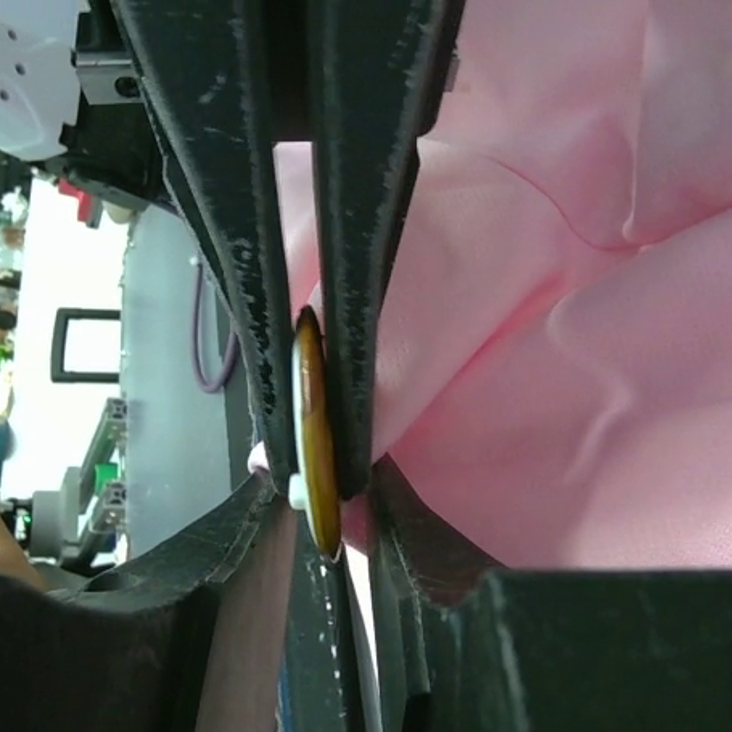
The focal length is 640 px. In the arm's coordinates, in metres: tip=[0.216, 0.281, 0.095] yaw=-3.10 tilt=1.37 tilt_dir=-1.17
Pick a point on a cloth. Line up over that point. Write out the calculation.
Cloth: at (616, 370)
Spot straight below the gripper: (531, 479)
Gap right in the picture ~ 0.029 m
Gap up in the picture ~ 0.025 m
Picture right, in the arm's axes = (cos(yaw), sin(yaw)) = (cos(-3.10), sin(-3.10)) = (-0.999, -0.042)
Picture up, in the arm's axes = (-sin(yaw), cos(yaw)) = (0.042, -0.999)
Move = gap right * picture right + gap up * picture up = 0.029 * (-0.999, -0.042) + 0.025 * (0.042, -0.999) = (-0.028, -0.026) m
Goal = tip + move = (0.216, 0.281) + (-0.028, -0.026) = (0.188, 0.255) m
Distance to move = sqrt((-0.028)**2 + (-0.026)**2) = 0.038 m
Lined up to begin with (within 0.02 m)? 0.038 >= 0.02, so no
